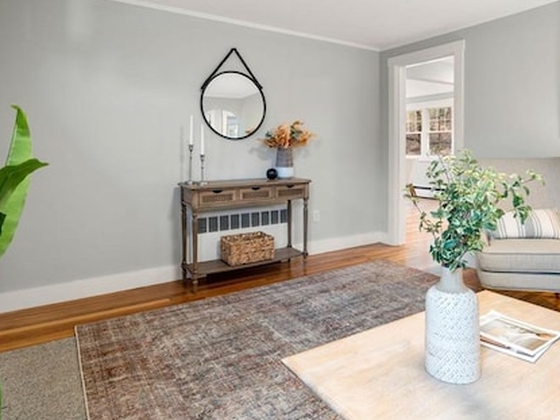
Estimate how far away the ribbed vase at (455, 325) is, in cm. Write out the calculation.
Edges: (452, 270), (452, 384)
Real size ≈ 34.5 cm
Size in pixels = 384 − 270 = 114 px
Focal length ≈ 420 px
Depth = focal length × real size / size in pixels = 420 × 34.5 / 114 = 127.1 cm
